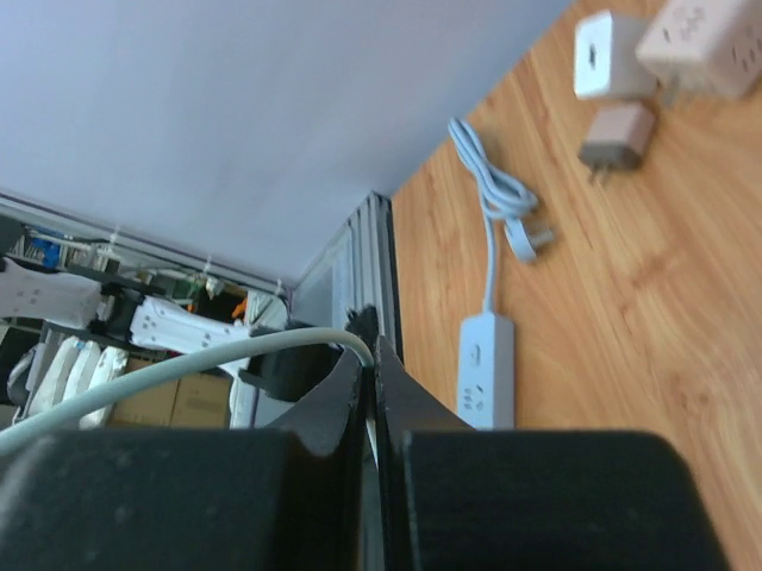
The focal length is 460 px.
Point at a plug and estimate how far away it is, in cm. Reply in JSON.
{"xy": [617, 139], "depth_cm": 34.0}
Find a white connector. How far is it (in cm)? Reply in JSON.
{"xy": [703, 44], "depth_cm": 27.1}
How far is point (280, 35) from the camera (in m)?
0.544
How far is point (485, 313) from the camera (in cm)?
40.5
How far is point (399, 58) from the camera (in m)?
0.574
